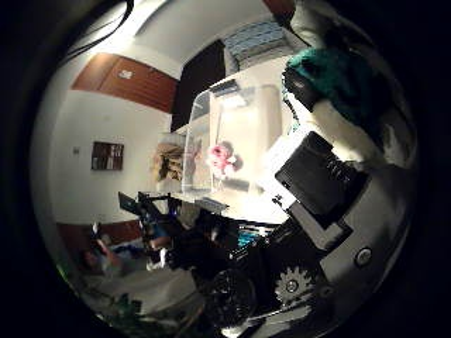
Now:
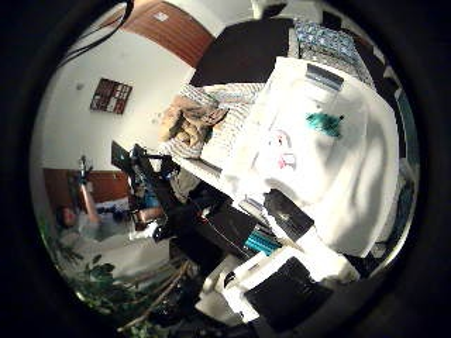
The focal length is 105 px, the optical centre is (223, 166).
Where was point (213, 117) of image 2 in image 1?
[191, 151]
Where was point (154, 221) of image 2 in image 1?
[164, 248]
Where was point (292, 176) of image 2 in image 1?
[241, 172]
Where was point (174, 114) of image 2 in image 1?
[159, 159]
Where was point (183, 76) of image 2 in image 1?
[164, 124]
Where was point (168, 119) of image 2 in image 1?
[156, 164]
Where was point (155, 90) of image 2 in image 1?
[144, 142]
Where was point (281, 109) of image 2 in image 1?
[218, 127]
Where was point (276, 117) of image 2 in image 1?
[217, 135]
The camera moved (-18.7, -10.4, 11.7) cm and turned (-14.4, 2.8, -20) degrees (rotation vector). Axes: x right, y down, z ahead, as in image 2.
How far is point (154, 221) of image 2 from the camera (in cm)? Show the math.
In image 1: (164, 248)
Lens distortion: too large to triangulate
Depth by eye ≈ 56.8 cm
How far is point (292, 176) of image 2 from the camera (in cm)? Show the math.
In image 1: (241, 172)
Lens distortion: too large to triangulate
Depth by eye ≈ 34.3 cm
